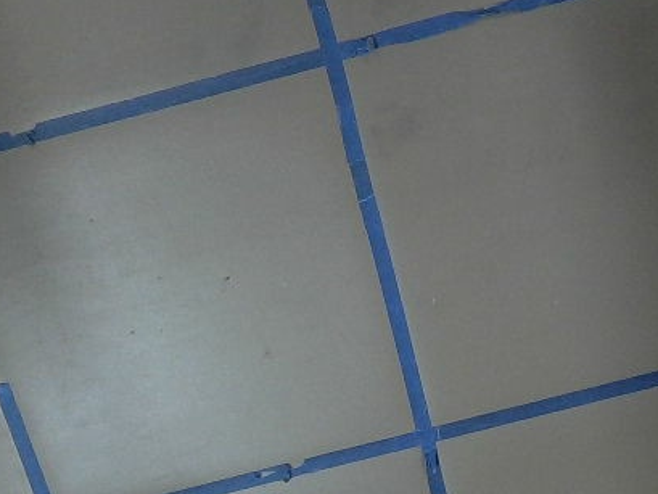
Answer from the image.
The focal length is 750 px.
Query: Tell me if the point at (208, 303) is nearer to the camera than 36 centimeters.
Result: no
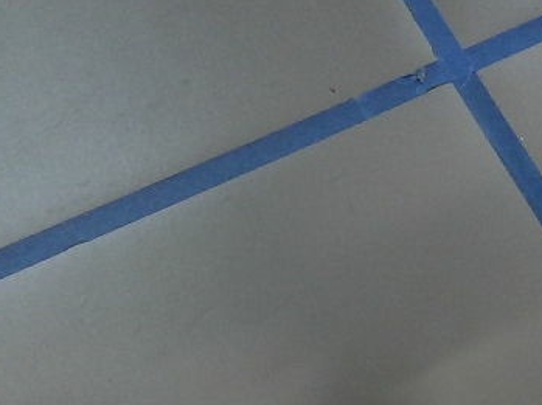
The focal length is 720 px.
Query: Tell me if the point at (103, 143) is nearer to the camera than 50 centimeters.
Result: yes
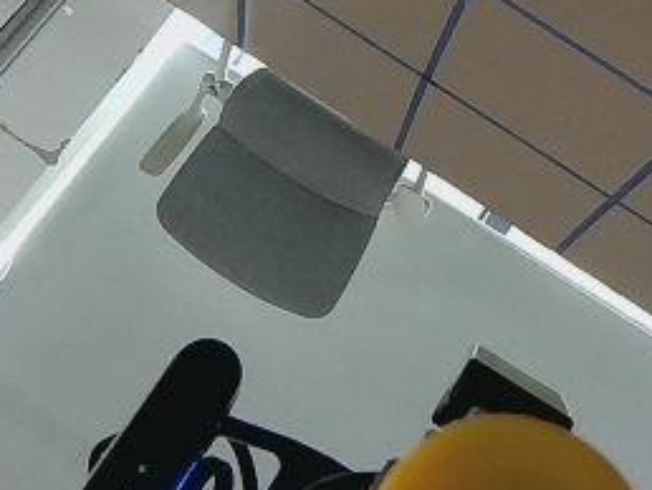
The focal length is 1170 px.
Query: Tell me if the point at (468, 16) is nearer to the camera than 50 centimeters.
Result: no
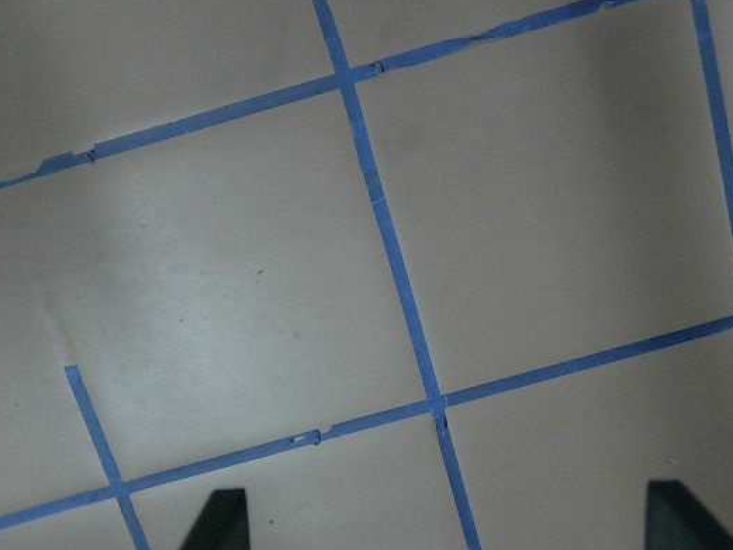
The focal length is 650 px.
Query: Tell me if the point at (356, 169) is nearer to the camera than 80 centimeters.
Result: yes
